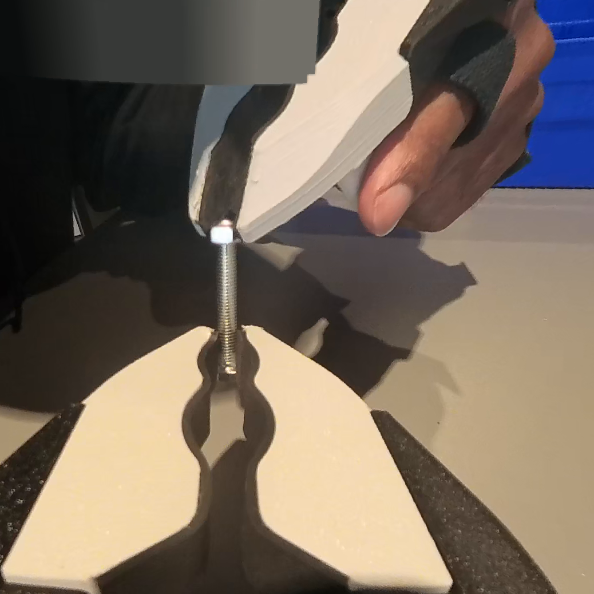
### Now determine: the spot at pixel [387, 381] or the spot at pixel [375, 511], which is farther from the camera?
The spot at pixel [387, 381]

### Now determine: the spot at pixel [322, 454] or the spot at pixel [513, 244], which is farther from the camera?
The spot at pixel [513, 244]

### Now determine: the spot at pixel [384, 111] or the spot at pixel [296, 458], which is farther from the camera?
The spot at pixel [384, 111]

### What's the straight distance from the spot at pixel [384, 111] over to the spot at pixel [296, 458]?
About 0.089 meters

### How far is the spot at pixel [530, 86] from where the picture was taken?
About 0.185 meters

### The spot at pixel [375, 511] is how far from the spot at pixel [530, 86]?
About 0.168 meters

